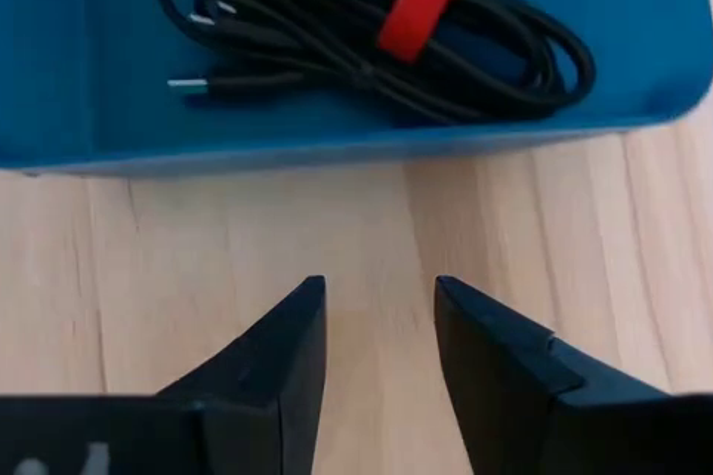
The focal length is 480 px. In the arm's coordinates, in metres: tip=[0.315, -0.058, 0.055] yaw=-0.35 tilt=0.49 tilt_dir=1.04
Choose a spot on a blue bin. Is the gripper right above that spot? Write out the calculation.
Blue bin: at (46, 46)
Where the gripper would land: (352, 284)
Offset right in the image ≈ -0.098 m
Offset up in the image ≈ 0.073 m
Image right, in the arm's axes = (cos(yaw), sin(yaw)) = (cos(-0.35), sin(-0.35)) = (0.939, -0.343)
Image up, in the arm's axes = (-sin(yaw), cos(yaw)) = (0.343, 0.939)
Move = offset right · image right + offset up · image up = -0.098 · (0.939, -0.343) + 0.073 · (0.343, 0.939) = (-0.067, 0.102) m
Target = tip + move = (0.315, -0.058) + (-0.067, 0.102) = (0.248, 0.044) m
Length of the move = √((-0.067)² + 0.102²) = 0.122 m
Lined up (within 0.02 m)? 0.122 ≥ 0.02, so no
